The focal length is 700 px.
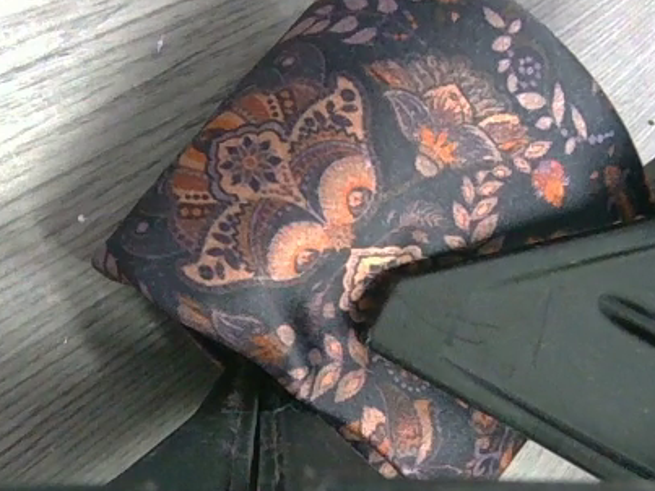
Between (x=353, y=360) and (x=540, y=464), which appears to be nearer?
(x=353, y=360)

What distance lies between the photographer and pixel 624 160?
0.422 ft

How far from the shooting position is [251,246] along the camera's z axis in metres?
0.107

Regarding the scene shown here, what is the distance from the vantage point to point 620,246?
118 millimetres

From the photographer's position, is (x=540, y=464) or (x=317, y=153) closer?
(x=317, y=153)

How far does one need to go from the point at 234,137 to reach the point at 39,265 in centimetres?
3.8

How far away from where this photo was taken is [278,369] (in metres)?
0.108

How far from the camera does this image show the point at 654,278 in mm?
121

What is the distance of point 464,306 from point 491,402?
1.7 cm

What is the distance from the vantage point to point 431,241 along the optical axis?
0.119 m

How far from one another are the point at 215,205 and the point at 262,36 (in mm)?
46

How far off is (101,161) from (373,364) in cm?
5.7

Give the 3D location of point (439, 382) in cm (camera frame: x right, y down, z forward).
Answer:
(1.8, 2.3, 11.6)

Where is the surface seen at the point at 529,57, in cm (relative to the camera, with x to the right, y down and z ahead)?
(3.2, -3.0, 11.9)

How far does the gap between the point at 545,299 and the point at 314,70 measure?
0.053 metres

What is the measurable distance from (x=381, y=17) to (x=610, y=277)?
57 millimetres

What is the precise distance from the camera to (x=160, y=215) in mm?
105

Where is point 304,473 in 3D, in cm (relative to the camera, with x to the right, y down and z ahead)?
(-0.3, 2.7, 8.2)

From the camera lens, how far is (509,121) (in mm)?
119

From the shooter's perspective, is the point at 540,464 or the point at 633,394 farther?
the point at 540,464

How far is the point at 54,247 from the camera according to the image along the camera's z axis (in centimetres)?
11.2
